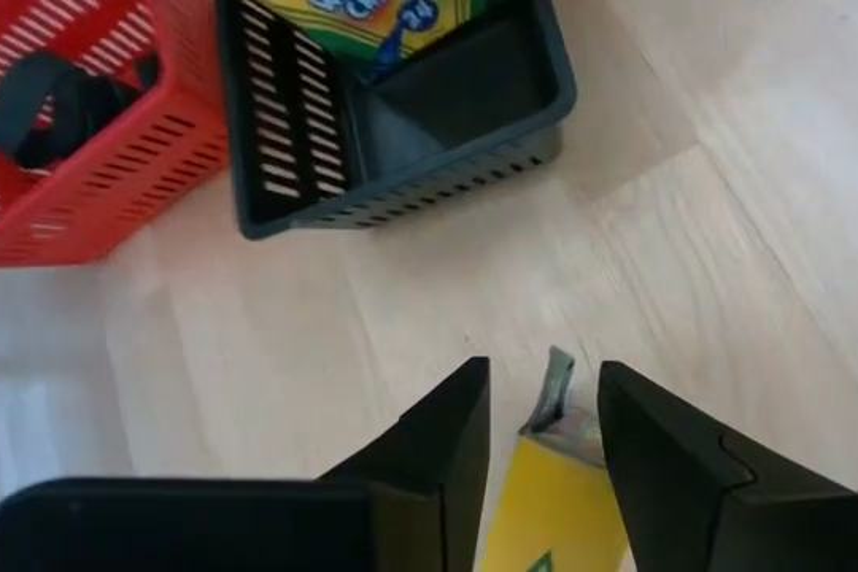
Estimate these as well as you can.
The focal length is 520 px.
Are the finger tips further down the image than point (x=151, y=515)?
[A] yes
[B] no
B
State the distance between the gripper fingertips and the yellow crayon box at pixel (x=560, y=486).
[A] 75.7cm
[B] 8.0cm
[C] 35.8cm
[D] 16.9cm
B
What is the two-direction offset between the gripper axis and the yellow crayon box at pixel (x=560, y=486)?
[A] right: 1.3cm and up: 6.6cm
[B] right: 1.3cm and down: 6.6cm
B
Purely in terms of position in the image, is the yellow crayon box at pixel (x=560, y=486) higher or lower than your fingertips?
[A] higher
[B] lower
B
